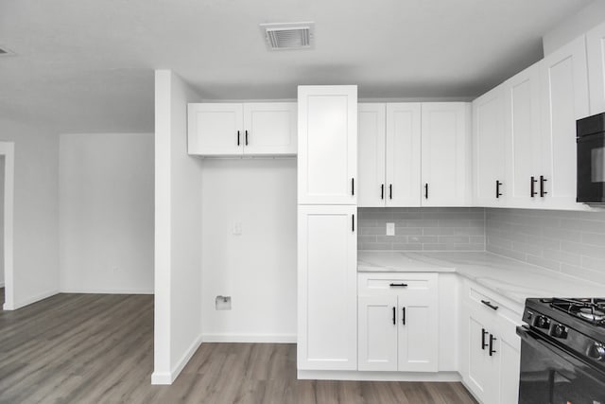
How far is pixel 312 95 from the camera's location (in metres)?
2.55

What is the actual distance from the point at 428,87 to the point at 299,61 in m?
1.39

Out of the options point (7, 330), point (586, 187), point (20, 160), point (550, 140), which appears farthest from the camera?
point (20, 160)

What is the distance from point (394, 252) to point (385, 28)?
2.08 metres

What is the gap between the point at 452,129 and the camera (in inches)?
110

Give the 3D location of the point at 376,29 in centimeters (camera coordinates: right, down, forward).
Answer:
(48, -111, 197)

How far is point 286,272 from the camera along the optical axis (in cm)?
333

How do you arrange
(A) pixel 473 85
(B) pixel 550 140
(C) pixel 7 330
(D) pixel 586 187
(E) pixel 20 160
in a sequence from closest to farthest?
(D) pixel 586 187
(B) pixel 550 140
(A) pixel 473 85
(C) pixel 7 330
(E) pixel 20 160

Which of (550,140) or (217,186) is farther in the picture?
(217,186)

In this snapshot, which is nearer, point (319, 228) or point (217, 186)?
point (319, 228)

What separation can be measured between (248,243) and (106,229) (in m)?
3.00

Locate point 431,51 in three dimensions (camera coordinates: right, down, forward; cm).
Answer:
(96, -112, 227)

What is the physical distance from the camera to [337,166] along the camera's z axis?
255 centimetres

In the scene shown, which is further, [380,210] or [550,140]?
[380,210]

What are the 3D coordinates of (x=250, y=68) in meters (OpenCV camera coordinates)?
(-0.44, -1.12, 2.55)

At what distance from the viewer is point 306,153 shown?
256 centimetres

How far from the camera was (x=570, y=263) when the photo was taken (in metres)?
2.15

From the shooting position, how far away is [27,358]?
2.96 m

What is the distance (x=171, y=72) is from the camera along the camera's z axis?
102 inches

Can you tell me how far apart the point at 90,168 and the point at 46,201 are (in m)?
0.77

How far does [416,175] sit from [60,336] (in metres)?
4.20

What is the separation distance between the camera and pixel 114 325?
3701mm

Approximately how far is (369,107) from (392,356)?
7.09 feet
